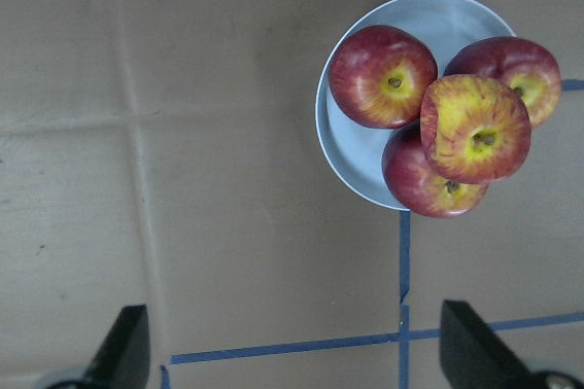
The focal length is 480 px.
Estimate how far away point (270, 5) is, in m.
0.388
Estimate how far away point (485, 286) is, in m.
0.462
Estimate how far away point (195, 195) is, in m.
0.421
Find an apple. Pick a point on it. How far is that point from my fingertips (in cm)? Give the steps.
Where the fingertips would meet: at (292, 317), depth ≈ 16.0 cm
Apple: at (381, 72), depth ≈ 33.6 cm
Ahead = object depth − fingertip depth = 33.6 − 16.0 = 17.6 cm
Right of the fingertips ≈ 7.4 cm
Down from the fingertips ≈ -10.7 cm
Distance = √(ahead² + right² + down²) = √(17.6² + 7.4² + (-10.7)²) = 21.9 cm
